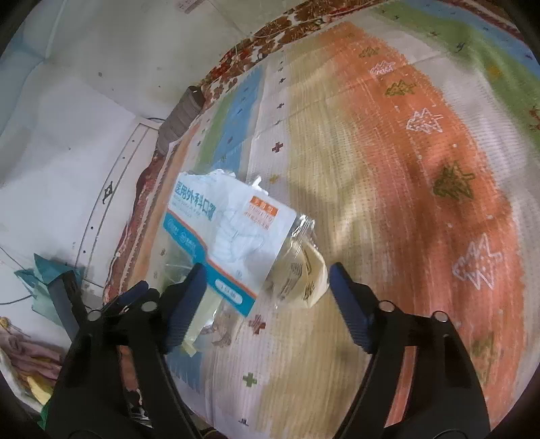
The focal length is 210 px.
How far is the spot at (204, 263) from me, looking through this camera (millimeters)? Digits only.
174
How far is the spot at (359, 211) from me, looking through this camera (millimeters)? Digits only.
165
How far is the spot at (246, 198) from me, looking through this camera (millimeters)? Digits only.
155
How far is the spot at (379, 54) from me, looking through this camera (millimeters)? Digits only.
219
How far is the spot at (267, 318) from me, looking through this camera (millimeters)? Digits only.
175
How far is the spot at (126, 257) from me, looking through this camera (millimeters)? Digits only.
697
